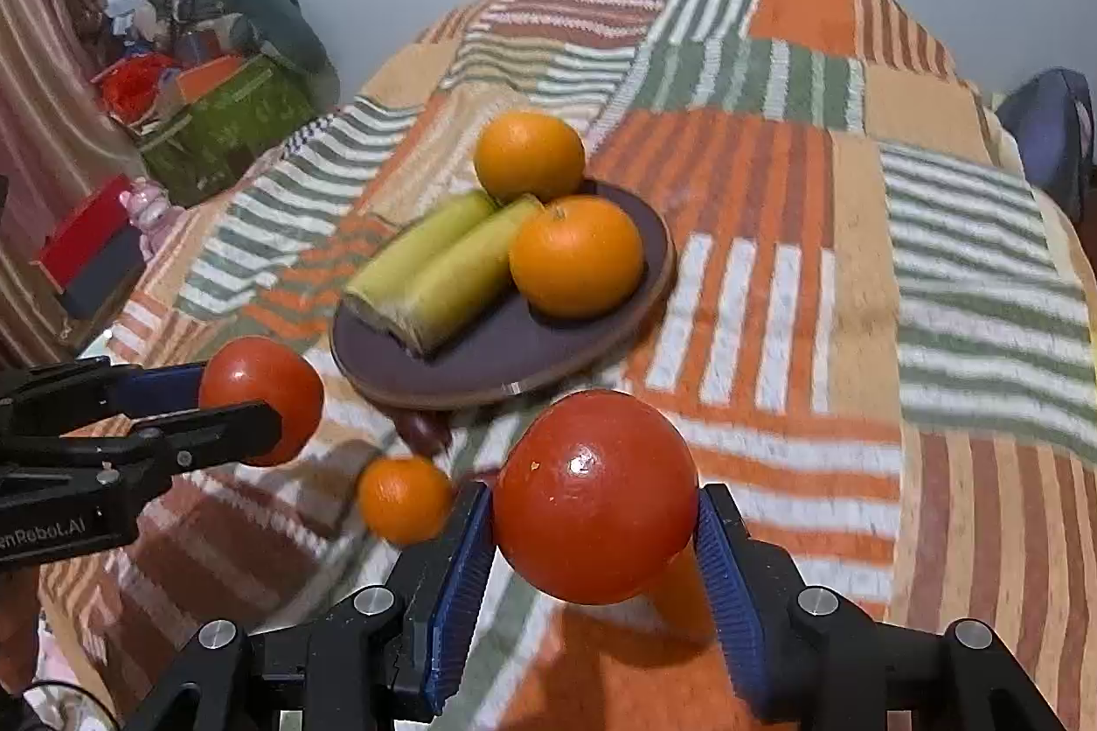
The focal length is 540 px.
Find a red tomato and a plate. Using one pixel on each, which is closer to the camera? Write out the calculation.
Red tomato: at (598, 484), depth: about 10.2 cm
Plate: at (516, 351), depth: about 25.8 cm
Compare the depths: 10.2 < 25.8
Closer: red tomato
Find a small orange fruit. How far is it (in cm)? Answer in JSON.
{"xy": [525, 153], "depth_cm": 28.6}
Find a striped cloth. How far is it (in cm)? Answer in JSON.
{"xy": [885, 346], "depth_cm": 22.6}
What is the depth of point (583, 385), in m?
0.233
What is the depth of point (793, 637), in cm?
6.9
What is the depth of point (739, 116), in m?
0.380
